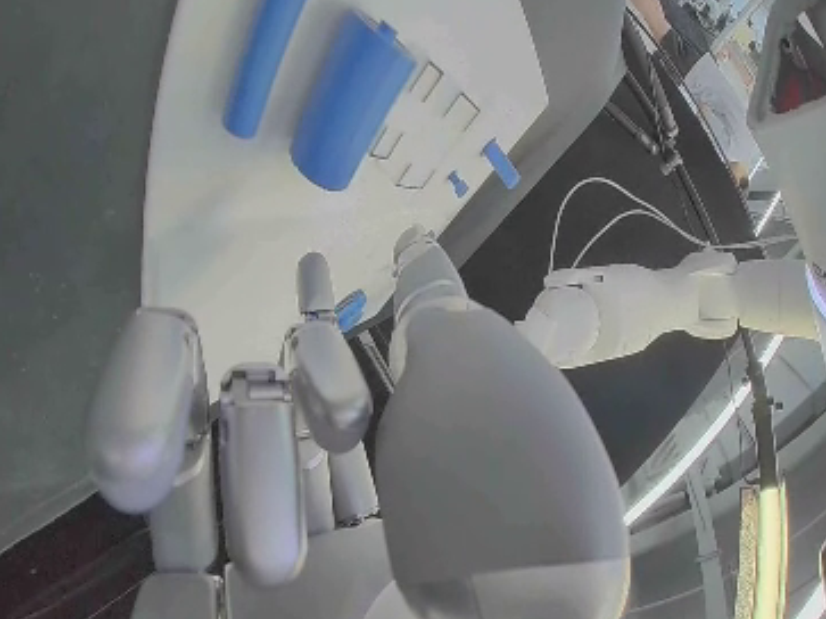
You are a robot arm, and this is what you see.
The thick blue cylinder near (x=365, y=69) is how far from the camera? A rough figure will do.
4 inches
